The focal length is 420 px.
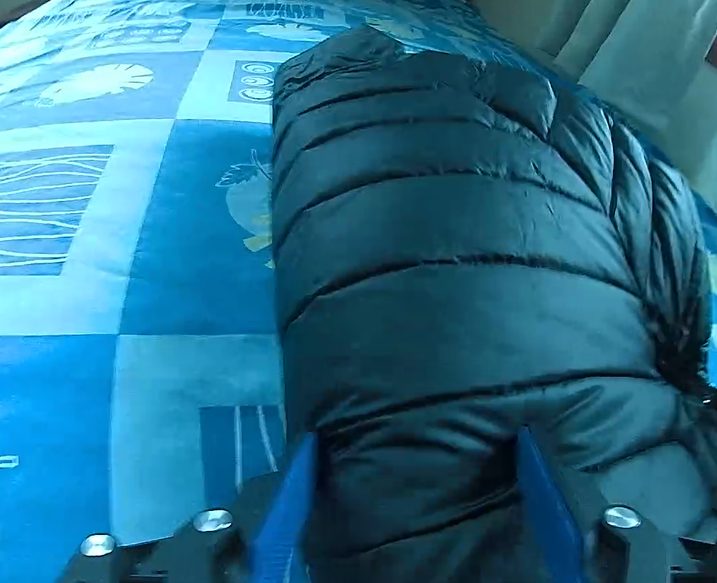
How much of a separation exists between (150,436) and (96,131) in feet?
0.94

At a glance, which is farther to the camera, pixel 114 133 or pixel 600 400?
pixel 114 133

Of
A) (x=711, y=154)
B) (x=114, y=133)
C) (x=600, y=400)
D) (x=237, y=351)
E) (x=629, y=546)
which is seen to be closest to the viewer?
(x=629, y=546)

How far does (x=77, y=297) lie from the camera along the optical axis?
20.0 cm

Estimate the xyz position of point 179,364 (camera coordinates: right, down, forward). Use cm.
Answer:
(-9.0, 3.4, 19.4)

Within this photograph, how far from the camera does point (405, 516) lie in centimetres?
9.9

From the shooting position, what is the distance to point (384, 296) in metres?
0.13

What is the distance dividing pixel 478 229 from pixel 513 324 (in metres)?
0.04

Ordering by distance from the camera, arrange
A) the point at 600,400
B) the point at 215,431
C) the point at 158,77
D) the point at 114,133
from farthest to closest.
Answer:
1. the point at 158,77
2. the point at 114,133
3. the point at 215,431
4. the point at 600,400

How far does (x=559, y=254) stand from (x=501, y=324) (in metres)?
0.04

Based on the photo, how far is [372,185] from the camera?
15.5 centimetres

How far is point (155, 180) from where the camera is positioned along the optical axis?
27.9cm

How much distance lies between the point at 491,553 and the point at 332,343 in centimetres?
7.7

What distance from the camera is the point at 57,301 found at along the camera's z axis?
194 millimetres

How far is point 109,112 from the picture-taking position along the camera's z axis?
12.90 inches

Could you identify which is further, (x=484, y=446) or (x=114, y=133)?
(x=114, y=133)

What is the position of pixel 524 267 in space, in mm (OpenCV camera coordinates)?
(57, -9, 136)

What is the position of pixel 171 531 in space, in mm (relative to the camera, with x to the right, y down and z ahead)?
(-82, 95, 140)

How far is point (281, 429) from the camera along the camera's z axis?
186mm

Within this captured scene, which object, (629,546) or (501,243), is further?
(501,243)

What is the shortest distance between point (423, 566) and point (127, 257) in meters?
0.23

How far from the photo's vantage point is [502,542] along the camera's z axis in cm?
9.0

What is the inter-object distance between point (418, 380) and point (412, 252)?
43 millimetres
